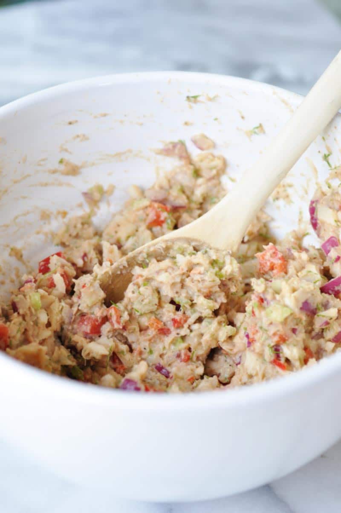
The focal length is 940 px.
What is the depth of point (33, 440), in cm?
34.9
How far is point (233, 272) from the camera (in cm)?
43.2
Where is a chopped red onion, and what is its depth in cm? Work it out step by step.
Position in the image: (313, 214)
Opposite edges: (312, 199), (315, 231)
Apparent span = sqrt((315 - 312)**2 + (231 - 199)**2) = 32 px
Real span ~ 1.5 cm
Depth = focal length * real span / apparent span = 940 * 1.5 / 32 = 44.1 cm
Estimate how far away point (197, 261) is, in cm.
43.2
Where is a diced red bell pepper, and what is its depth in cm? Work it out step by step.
Position in the image: (271, 261)
Opposite edges: (262, 252), (285, 272)
Apparent span = sqrt((285 - 262)**2 + (272 - 252)**2) = 30 px
Real span ~ 1.5 cm
Depth = focal length * real span / apparent span = 940 * 1.5 / 30 = 47.0 cm
